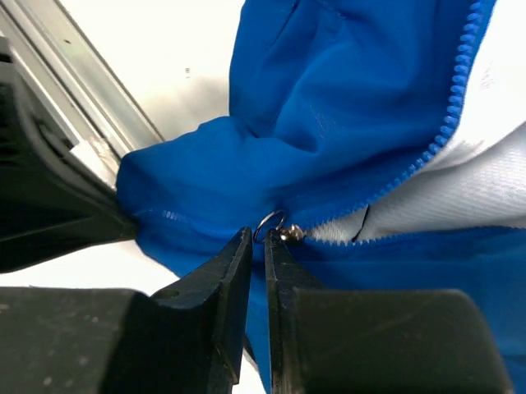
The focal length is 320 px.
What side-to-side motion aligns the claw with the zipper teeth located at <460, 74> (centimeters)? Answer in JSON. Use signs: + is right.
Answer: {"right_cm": 7.6}
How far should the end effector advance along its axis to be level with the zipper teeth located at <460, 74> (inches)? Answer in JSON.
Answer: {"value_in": 1.1}
